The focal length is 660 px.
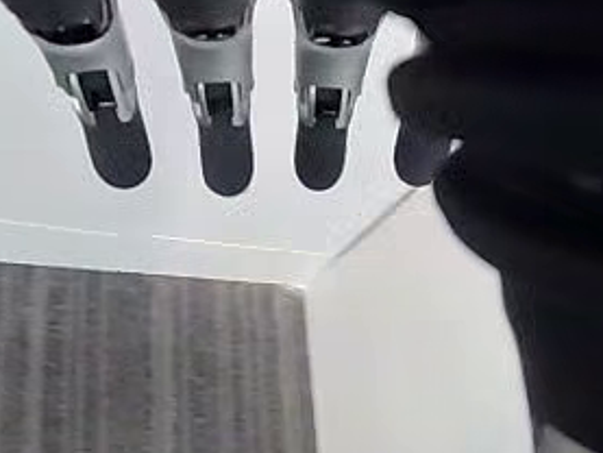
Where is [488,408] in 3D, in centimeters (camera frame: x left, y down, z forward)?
(-13.0, 12.6, 45.0)

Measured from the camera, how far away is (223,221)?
59.2cm

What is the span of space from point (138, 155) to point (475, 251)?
0.436 feet

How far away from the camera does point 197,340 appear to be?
2.198 ft

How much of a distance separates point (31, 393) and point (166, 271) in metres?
0.166

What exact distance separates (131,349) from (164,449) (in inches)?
3.92

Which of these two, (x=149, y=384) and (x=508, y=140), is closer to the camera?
(x=508, y=140)

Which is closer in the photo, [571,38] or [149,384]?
[571,38]

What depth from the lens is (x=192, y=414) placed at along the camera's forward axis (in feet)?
2.095

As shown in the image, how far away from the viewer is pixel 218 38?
15.9 centimetres

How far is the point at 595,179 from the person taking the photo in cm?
5.1

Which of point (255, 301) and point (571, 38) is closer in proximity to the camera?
point (571, 38)

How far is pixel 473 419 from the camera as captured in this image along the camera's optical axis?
0.466 m

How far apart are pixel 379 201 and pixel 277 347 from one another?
0.721 ft

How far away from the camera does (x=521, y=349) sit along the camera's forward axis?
73 millimetres

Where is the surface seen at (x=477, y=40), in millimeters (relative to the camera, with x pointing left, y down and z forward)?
(-14, -15, 53)

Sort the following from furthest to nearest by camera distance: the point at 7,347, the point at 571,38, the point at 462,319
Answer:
the point at 7,347, the point at 462,319, the point at 571,38

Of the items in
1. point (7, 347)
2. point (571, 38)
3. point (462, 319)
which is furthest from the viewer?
point (7, 347)

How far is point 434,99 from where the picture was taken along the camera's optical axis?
0.062 m

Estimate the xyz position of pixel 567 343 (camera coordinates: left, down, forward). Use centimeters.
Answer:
(-2.6, 1.1, 6.2)

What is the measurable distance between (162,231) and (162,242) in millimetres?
24

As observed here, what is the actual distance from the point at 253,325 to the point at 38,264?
217mm

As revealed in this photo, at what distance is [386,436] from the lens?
1.886 feet
